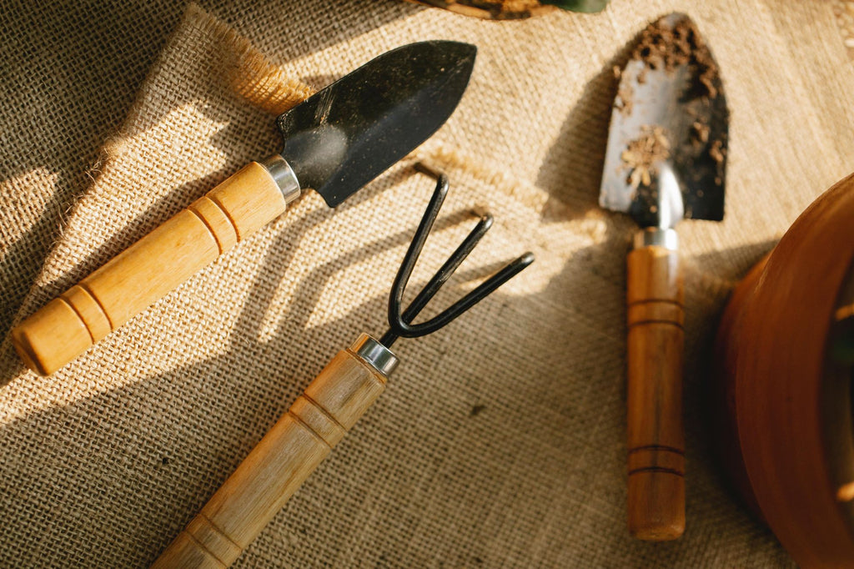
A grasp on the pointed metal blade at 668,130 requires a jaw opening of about 0.046 m.
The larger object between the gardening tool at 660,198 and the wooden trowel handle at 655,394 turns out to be the gardening tool.
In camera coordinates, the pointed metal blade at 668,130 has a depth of 0.348 m.
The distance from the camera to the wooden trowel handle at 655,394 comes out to 0.324 m.
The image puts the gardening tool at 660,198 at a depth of 0.343 m.
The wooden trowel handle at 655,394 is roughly 0.020 m across.
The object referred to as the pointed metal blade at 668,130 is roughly 0.085 m long.
